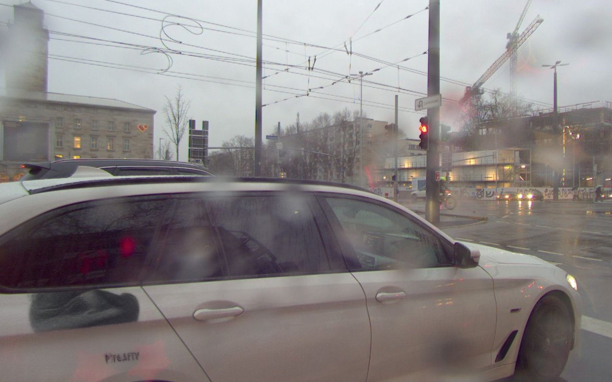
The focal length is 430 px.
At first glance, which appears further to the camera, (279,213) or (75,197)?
(279,213)

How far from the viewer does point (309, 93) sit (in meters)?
23.1

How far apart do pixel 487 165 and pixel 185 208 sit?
8135cm

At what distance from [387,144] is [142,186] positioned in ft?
45.7

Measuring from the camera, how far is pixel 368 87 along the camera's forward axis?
14974mm

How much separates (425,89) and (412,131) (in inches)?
56.9

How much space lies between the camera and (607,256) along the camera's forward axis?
833 centimetres

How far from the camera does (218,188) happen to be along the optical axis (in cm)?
213

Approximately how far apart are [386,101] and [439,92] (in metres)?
1.84

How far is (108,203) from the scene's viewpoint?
74.7 inches

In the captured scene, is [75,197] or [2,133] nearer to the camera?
[75,197]

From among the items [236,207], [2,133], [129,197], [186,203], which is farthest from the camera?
[2,133]

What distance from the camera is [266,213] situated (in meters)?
2.29

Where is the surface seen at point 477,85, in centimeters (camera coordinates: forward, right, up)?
(1415, 571, 338)

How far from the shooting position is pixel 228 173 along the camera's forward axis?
8.44 feet

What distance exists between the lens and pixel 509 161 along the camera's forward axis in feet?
236

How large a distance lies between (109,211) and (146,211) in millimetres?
167

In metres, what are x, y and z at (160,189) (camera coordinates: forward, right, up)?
(2.00, -0.69, 0.01)

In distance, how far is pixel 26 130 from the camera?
46.3 metres

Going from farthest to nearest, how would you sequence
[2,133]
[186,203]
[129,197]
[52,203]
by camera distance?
[2,133]
[186,203]
[129,197]
[52,203]

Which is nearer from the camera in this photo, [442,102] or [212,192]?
[212,192]

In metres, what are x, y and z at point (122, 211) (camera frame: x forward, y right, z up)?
(1.99, -0.86, -0.09)

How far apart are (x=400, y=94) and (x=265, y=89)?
963cm
